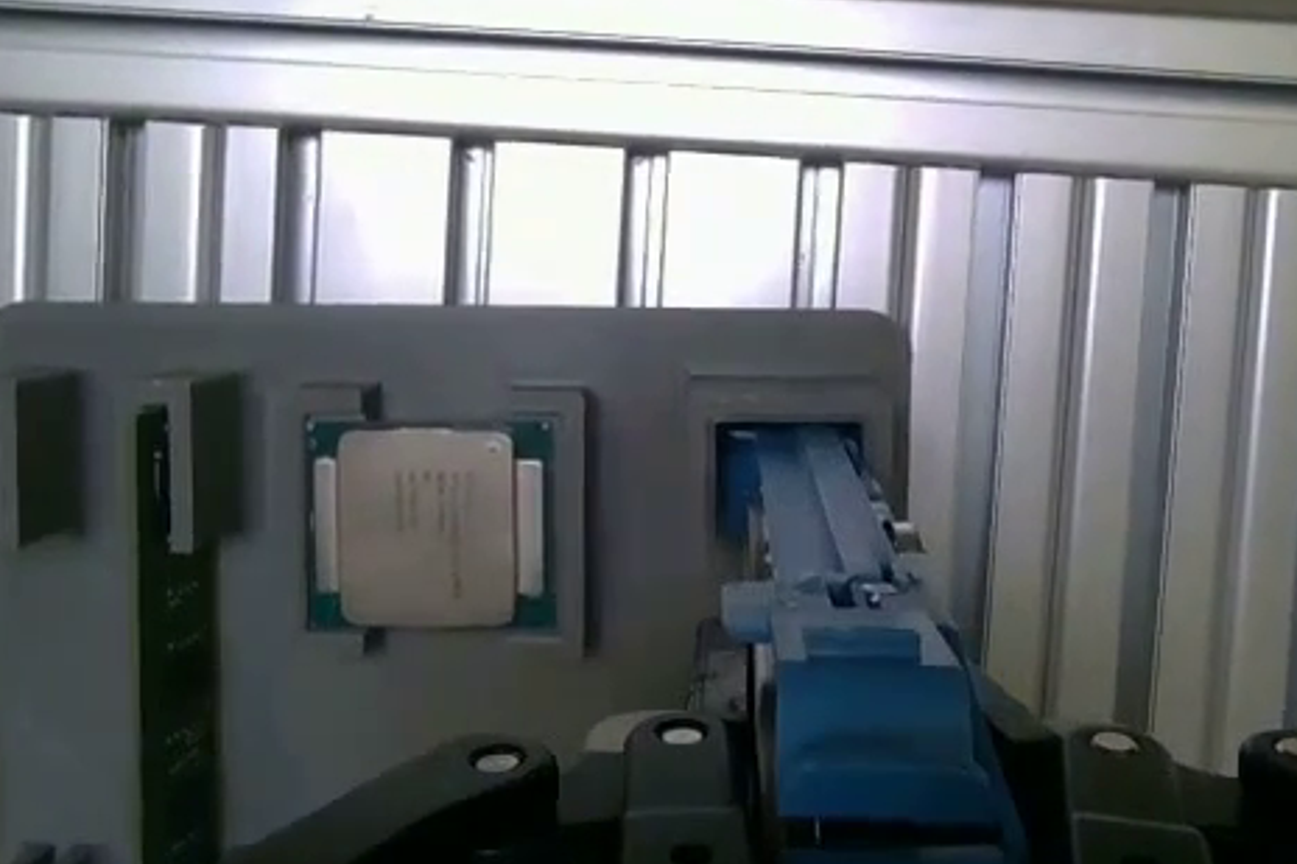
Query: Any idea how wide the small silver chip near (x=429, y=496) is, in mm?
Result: 37 mm
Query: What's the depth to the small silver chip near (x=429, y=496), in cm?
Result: 23.1 cm
